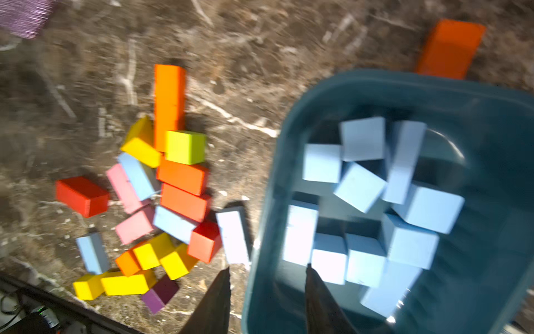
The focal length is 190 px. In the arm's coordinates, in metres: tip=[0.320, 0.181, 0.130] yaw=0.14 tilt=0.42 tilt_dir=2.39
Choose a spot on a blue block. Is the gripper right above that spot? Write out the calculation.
Blue block: pixel (89, 242)
Spot straight below the gripper: (292, 211)
Error right in the image ≈ -0.306 m
Error up in the image ≈ -0.078 m
Image right, in the arm's axes = (cos(yaw), sin(yaw)) = (cos(0.14), sin(0.14)) = (0.990, 0.140)
Image up, in the arm's axes = (-sin(yaw), cos(yaw)) = (-0.140, 0.990)
Move = error right × image right + error up × image up = -0.306 × (0.990, 0.140) + (-0.078) × (-0.140, 0.990) = (-0.292, -0.120) m
New position = tip + move = (0.320, 0.181) + (-0.292, -0.120) = (0.028, 0.061) m
Distance to move = √((-0.292)² + (-0.120)²) = 0.316 m
Lined up (within 0.02 m)? 0.316 ≥ 0.02, so no
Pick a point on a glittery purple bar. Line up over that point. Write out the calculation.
Glittery purple bar: pixel (158, 296)
Spot straight below the gripper: (292, 211)
Error right in the image ≈ -0.173 m
Error up in the image ≈ -0.125 m
Image right, in the arm's axes = (cos(yaw), sin(yaw)) = (cos(0.14), sin(0.14)) = (0.990, 0.140)
Image up, in the arm's axes = (-sin(yaw), cos(yaw)) = (-0.140, 0.990)
Move = error right × image right + error up × image up = -0.173 × (0.990, 0.140) + (-0.125) × (-0.140, 0.990) = (-0.154, -0.148) m
New position = tip + move = (0.320, 0.181) + (-0.154, -0.148) = (0.166, 0.033) m
Distance to move = √((-0.154)² + (-0.148)²) = 0.214 m
Lined up to begin with (within 0.02 m)? 0.214 ≥ 0.02, so no
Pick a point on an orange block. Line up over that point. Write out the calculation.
Orange block: pixel (453, 42)
Spot straight below the gripper: (292, 211)
Error right in the image ≈ 0.116 m
Error up in the image ≈ 0.133 m
Image right, in the arm's axes = (cos(yaw), sin(yaw)) = (cos(0.14), sin(0.14)) = (0.990, 0.140)
Image up, in the arm's axes = (-sin(yaw), cos(yaw)) = (-0.140, 0.990)
Move = error right × image right + error up × image up = 0.116 × (0.990, 0.140) + 0.133 × (-0.140, 0.990) = (0.096, 0.148) m
New position = tip + move = (0.320, 0.181) + (0.096, 0.148) = (0.416, 0.329) m
Distance to move = √(0.096² + 0.148²) = 0.176 m
Lined up to begin with (within 0.02 m)? 0.176 ≥ 0.02, so no
